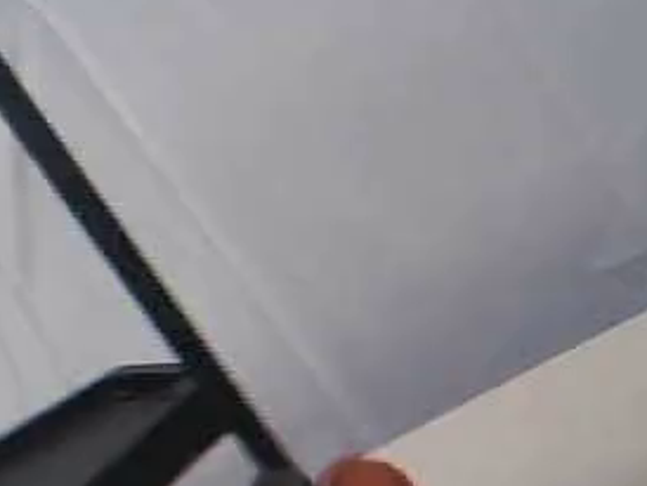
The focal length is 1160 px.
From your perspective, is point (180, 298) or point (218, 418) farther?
point (180, 298)

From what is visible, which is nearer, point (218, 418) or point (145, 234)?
point (218, 418)

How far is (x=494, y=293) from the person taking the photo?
73.1 centimetres

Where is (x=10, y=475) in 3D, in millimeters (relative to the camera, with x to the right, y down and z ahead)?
(-124, 93, 464)

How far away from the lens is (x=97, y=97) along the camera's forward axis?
714 millimetres

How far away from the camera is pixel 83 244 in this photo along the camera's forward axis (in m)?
0.757

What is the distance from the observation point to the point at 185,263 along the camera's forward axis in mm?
749

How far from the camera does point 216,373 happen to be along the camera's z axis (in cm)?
41.4

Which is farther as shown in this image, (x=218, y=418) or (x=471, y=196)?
(x=471, y=196)

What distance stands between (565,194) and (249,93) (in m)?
0.201

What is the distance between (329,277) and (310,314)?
3.0 centimetres

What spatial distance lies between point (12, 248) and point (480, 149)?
0.311 metres

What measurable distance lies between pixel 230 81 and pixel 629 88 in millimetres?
235

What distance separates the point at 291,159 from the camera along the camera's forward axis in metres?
0.715

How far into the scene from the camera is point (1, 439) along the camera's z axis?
0.510 meters

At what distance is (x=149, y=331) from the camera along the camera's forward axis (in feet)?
2.540

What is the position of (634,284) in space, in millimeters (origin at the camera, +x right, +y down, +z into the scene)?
(192, 26, 718)

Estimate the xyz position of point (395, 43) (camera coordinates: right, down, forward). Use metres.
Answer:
(0.042, -0.117, 0.681)

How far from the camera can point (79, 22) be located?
2.288 feet

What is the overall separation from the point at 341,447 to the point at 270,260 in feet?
0.464

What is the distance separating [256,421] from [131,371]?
0.079 m
